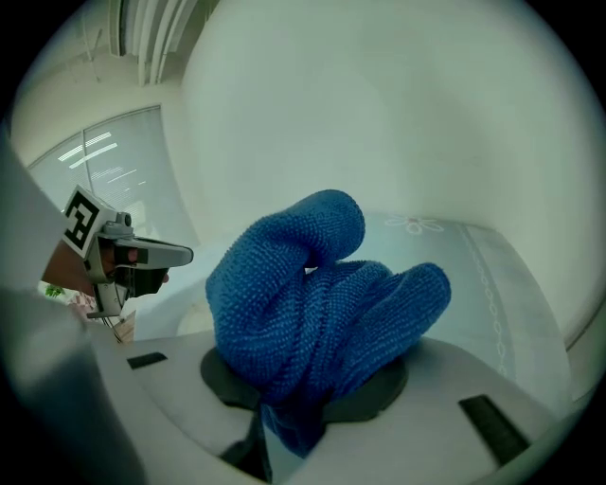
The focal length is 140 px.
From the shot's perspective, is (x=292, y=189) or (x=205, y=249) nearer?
(x=205, y=249)

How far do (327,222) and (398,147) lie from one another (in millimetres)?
412

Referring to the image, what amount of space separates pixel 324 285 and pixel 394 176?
0.419 m

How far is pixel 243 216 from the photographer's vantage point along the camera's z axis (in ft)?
3.015

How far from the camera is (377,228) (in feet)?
1.068

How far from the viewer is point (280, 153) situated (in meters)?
0.545

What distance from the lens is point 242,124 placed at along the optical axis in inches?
23.13

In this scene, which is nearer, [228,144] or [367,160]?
[367,160]

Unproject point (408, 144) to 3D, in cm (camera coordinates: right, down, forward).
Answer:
(26.8, -25.2, 27.7)

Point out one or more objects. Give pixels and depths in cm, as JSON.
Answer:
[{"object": "blue cloth", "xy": [312, 304], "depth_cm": 6.2}]

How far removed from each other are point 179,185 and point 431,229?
242.0 centimetres

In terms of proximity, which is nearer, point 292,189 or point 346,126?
point 346,126

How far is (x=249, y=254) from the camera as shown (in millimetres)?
53

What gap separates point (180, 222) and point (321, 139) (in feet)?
6.736

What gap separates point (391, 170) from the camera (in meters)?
0.339

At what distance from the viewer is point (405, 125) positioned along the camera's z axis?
0.256 meters

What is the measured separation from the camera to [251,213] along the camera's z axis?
2.779 feet

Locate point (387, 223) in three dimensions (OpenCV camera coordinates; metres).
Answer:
(0.218, -0.051, 0.343)
